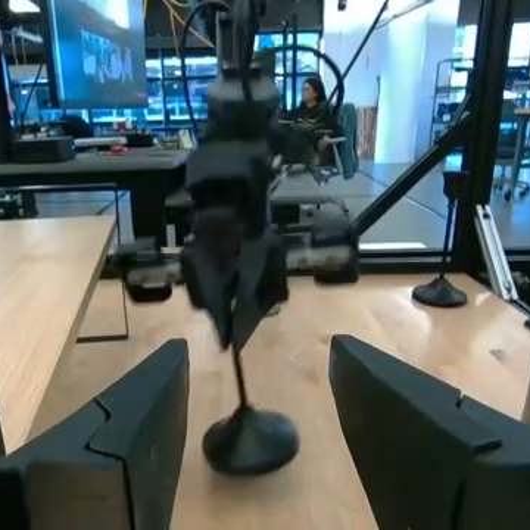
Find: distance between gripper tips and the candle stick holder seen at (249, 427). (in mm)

Roughly 262 mm.

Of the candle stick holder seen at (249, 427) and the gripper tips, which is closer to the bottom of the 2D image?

The candle stick holder seen at (249, 427).

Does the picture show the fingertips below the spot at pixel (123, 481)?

No.

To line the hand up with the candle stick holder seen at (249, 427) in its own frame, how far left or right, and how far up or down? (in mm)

Right by 17 mm; down by 174 mm.

